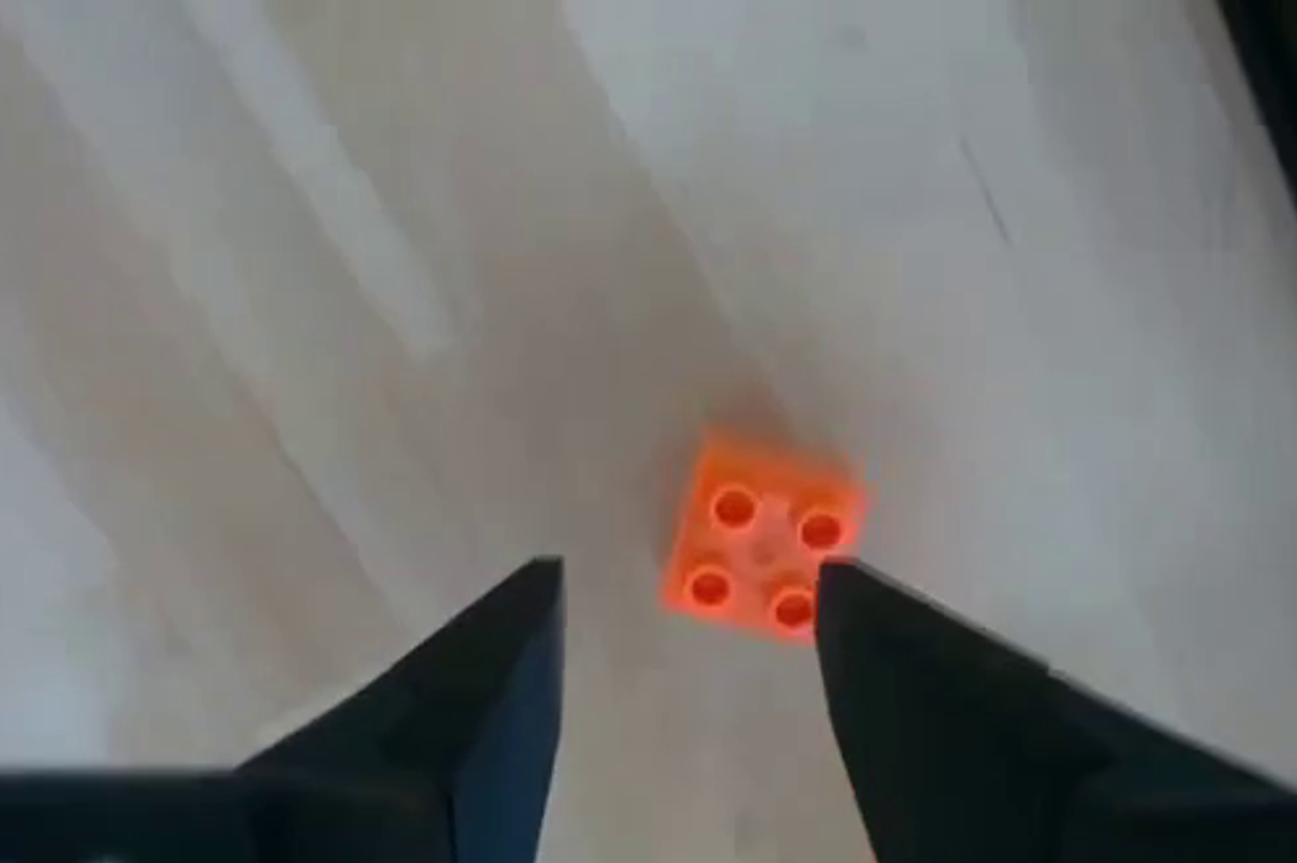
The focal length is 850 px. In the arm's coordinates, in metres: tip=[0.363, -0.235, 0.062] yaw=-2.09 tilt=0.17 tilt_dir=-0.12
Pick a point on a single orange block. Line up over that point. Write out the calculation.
Single orange block: at (762, 540)
Where the gripper would land: (679, 502)
Gap right in the image ≈ 0.016 m
Gap up in the image ≈ -0.007 m
Image right, in the arm's axes = (cos(yaw), sin(yaw)) = (cos(-2.09), sin(-2.09)) = (-0.496, -0.868)
Image up, in the arm's axes = (-sin(yaw), cos(yaw)) = (0.868, -0.496)
Move = gap right * image right + gap up * image up = 0.016 * (-0.496, -0.868) + (-0.007) * (0.868, -0.496) = (-0.014, -0.010) m
New position = tip + move = (0.363, -0.235) + (-0.014, -0.010) = (0.349, -0.245) m
Length of the move = sqrt((-0.014)^2 + (-0.010)^2) = 0.017 m
Lined up already (within 0.02 m)? 0.017 < 0.02, so yes
